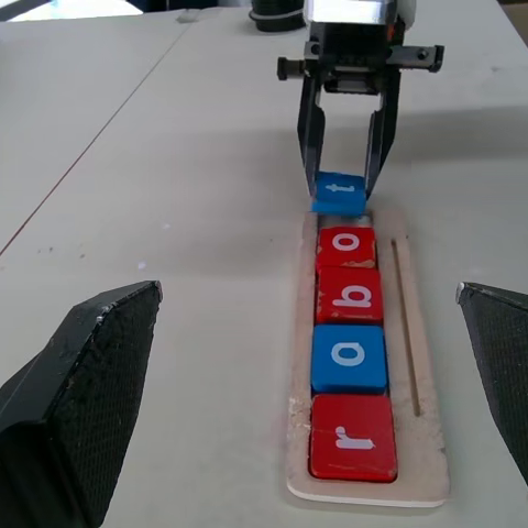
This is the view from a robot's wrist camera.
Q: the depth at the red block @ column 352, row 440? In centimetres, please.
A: 16 centimetres
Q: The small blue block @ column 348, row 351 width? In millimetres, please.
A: 32 millimetres
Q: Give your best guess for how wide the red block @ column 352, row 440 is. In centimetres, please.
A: 3 centimetres
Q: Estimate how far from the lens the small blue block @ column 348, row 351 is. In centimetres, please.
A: 19 centimetres
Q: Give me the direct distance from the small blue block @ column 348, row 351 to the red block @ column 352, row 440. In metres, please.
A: 0.04 metres
